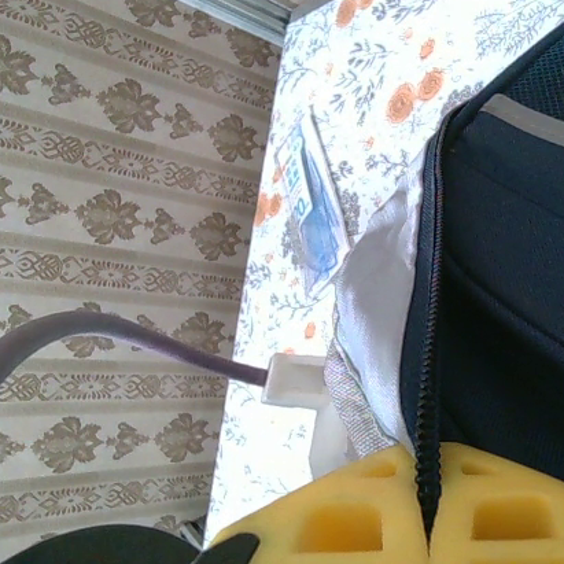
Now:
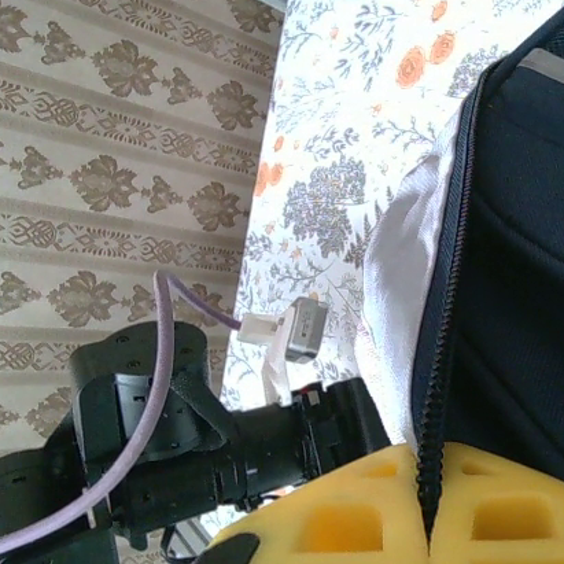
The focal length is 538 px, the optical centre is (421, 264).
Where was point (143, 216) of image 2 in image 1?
[146, 247]
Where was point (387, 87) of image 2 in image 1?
[379, 121]
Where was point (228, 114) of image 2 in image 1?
[228, 146]
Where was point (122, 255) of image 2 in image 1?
[126, 286]
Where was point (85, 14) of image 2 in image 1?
[91, 56]
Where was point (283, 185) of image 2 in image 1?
[281, 216]
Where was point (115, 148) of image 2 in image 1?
[120, 183]
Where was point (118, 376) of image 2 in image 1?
moved
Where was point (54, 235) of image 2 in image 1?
[60, 268]
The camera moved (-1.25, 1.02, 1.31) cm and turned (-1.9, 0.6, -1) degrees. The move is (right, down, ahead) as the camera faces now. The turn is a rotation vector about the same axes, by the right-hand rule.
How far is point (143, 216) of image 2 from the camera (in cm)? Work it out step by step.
Match in image 1: (146, 247)
Lens distortion: small
With the camera's turn undone = (146, 247) rotated by (1.9, -0.6, 1) degrees = (139, 224)
Shift in y = 224 - 216 = 8 px, too small to triangulate
Estimated depth ≈ 67.5 cm
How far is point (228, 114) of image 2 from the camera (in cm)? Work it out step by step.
Match in image 1: (228, 146)
Lens distortion: small
With the camera's turn undone = (228, 146) rotated by (1.9, -0.6, 1) degrees = (222, 123)
Shift in y = 123 - 114 = 9 px, too small to triangulate
Estimated depth ≈ 73.5 cm
